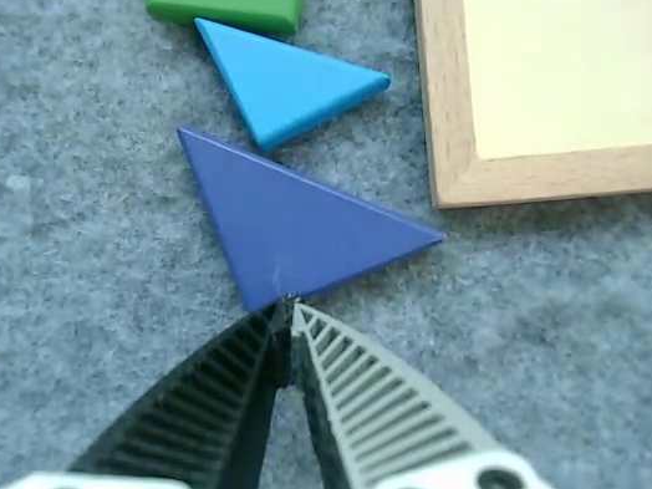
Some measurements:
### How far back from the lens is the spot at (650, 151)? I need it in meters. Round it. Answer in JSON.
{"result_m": 0.12}

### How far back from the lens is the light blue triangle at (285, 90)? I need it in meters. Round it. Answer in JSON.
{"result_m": 0.13}

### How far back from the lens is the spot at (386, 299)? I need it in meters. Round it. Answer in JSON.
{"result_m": 0.13}

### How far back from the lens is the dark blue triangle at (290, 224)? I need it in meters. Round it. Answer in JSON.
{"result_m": 0.12}

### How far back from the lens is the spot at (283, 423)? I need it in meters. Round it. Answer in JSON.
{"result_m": 0.13}

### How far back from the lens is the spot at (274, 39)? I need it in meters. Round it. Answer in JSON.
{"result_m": 0.13}

